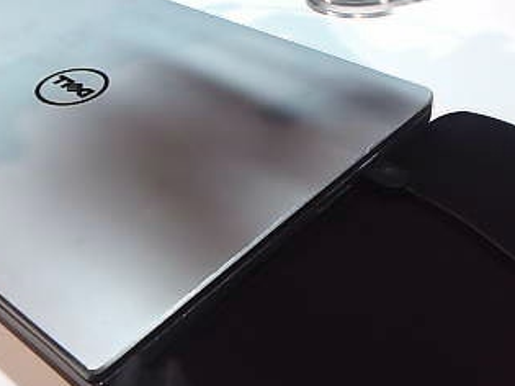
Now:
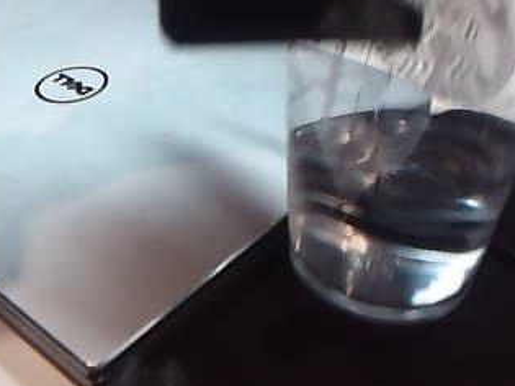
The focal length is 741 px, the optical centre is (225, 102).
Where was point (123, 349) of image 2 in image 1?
[126, 350]
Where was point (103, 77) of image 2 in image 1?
[104, 79]
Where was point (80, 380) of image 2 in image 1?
[82, 384]
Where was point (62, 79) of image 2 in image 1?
[63, 81]
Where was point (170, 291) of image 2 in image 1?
[172, 294]
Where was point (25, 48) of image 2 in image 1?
[26, 49]
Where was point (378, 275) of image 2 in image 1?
moved
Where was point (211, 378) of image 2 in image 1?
[212, 381]
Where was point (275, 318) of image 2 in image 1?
[276, 321]
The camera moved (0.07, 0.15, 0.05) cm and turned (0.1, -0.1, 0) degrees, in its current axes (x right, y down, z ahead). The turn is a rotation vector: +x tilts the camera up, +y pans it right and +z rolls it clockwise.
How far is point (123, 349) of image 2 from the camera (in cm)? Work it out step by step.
Match in image 1: (126, 350)
Lens distortion: small
Without the rotation = (126, 350) rotated by (-0.1, 0.1, 0) degrees = (127, 351)
Shift in x = 127 - 123 = 4 px, too small to triangulate
Depth by eye ≈ 25.3 cm
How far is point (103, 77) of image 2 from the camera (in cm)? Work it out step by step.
Match in image 1: (104, 79)
Lens distortion: small
Without the rotation = (104, 79) rotated by (-0.1, 0.1, 0) degrees = (105, 80)
Shift in y = 80 - 77 = 3 px, too small to triangulate
Depth by eye ≈ 41.2 cm
